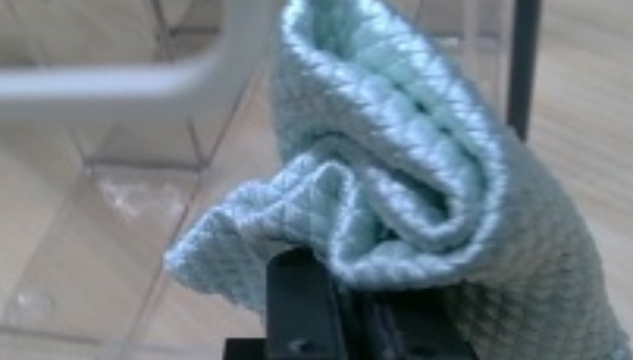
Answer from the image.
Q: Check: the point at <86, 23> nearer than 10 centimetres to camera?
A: no
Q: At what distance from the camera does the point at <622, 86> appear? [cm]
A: approx. 23.8 centimetres
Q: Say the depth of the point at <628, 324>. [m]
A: approx. 0.171 metres
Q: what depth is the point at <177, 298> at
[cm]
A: approx. 19.7 centimetres
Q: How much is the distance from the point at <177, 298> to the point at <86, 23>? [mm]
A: approx. 178 millimetres
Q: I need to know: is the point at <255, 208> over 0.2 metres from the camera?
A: no
